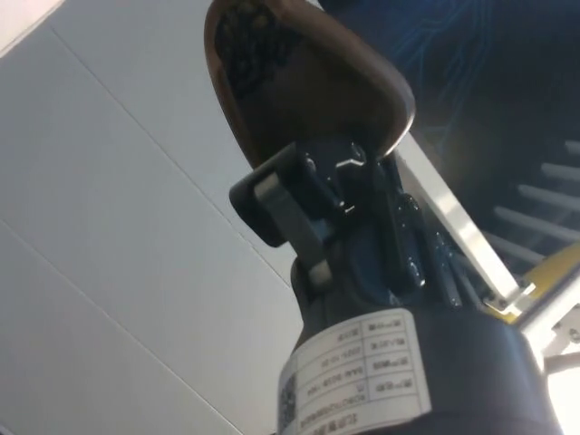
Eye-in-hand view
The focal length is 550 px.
How far into the scene is the spot at (17, 372), counting from the camera?
(A) 117.1 centimeters (B) 63.3 centimeters
=> A
Report the depth value at the spot at (91, 165).
(A) 178.7 centimeters (B) 113.0 centimeters (C) 71.4 centimeters (D) 282.8 centimeters
=> B
Please compute the straight-line distance between the spot at (8, 338) and the spot at (17, 372).
(A) 8.3 centimeters (B) 4.4 centimeters
=> A
Could you figure out which of the spot at (8, 338) and the spot at (441, 35) is farther away?
(A) the spot at (8, 338) (B) the spot at (441, 35)
=> B
